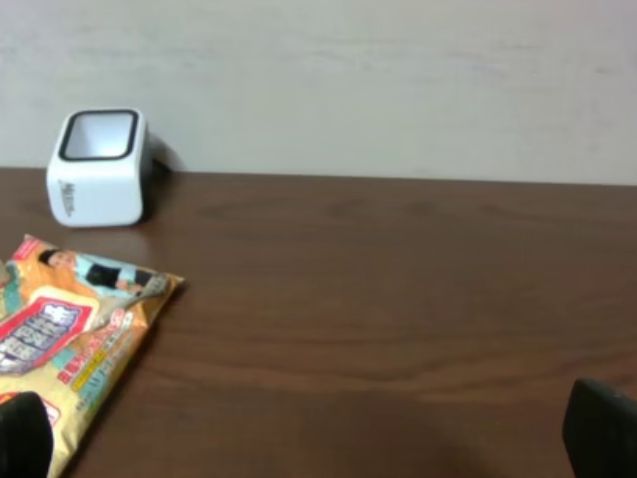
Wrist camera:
the point at (17,125) or the point at (471,407) in front: The point at (471,407)
the point at (116,319) camera depth: 332 mm
range to the point at (3,69): 561 mm
the point at (103,472) camera depth: 262 mm
